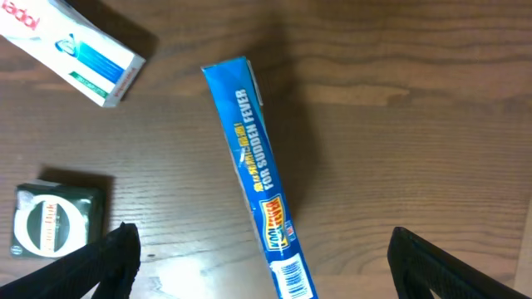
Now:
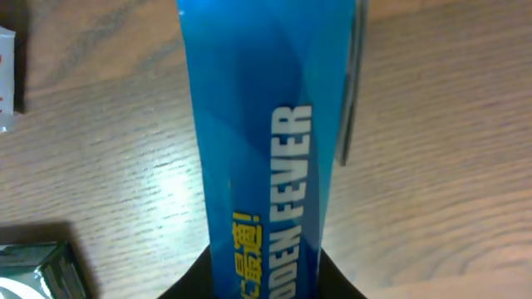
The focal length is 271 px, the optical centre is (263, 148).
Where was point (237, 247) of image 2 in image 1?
moved
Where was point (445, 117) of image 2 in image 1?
[357, 164]
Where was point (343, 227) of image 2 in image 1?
hidden
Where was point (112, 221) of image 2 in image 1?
[142, 183]
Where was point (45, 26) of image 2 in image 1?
[159, 62]
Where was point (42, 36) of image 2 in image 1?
[155, 66]
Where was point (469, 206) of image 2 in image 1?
[367, 224]
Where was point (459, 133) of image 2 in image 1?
[363, 175]
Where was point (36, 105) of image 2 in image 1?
[132, 98]
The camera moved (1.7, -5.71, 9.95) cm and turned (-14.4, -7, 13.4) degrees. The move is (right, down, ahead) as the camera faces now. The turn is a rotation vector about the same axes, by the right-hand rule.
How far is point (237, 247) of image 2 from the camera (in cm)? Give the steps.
Match in image 1: it moved, so can't triangulate
Estimated depth ≈ 5.6 cm
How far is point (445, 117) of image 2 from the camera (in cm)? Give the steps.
Match in image 1: (357, 164)
Lens distortion: small
Corrected for the turn = (357, 164) rotated by (14.4, 7, -13.4) degrees = (392, 66)
Disparity in x = 392 - 445 = -53 px
Pixels from centre = 392 - 263 = 129 px
Depth = (focal length × move right - pixels from centre × move ahead) / disparity = (271 × 1.7 - 129 × 9.95) / (-53) = (460.7 - 1283.55) / (-53) = -822.85 / (-53) = 15.5 cm
